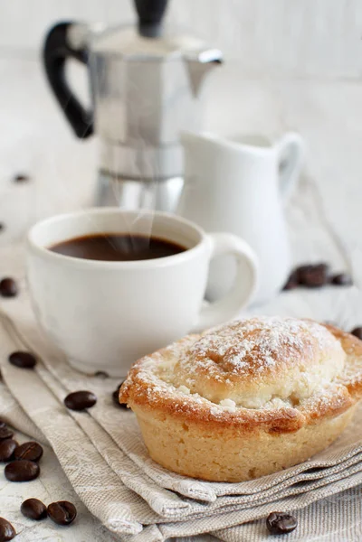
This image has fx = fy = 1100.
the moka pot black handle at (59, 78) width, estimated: 22 millimetres
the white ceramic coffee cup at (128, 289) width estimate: 61 millimetres
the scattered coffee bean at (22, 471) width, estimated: 7 millimetres
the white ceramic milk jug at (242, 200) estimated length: 72 millimetres
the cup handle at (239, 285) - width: 21 millimetres
